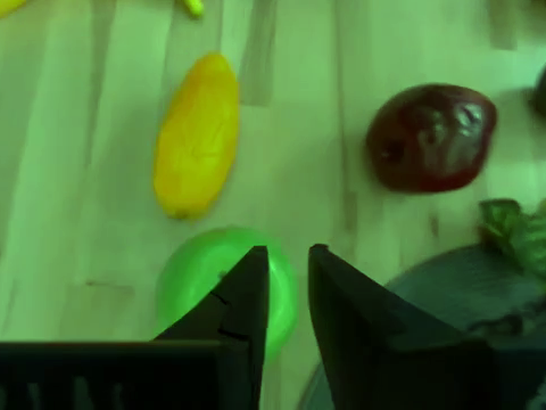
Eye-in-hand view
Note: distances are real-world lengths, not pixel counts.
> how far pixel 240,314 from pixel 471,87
About 33 cm
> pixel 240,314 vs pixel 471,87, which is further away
Pixel 471,87
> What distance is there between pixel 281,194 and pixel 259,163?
About 3 cm
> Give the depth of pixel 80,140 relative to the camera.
About 26 cm
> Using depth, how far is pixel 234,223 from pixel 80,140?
About 13 cm
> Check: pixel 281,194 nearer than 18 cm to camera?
No
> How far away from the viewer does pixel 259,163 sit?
About 28 cm
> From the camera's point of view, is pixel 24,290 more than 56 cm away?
No
